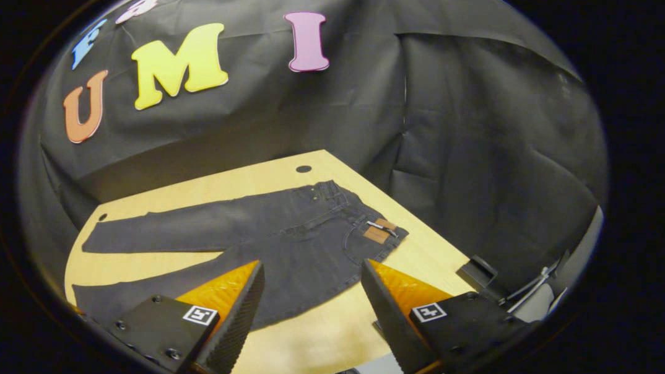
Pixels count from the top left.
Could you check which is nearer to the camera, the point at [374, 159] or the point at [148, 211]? point at [148, 211]
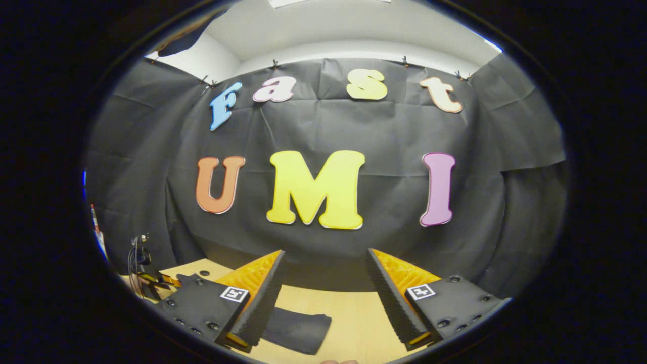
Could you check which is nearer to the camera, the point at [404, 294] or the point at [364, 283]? point at [404, 294]
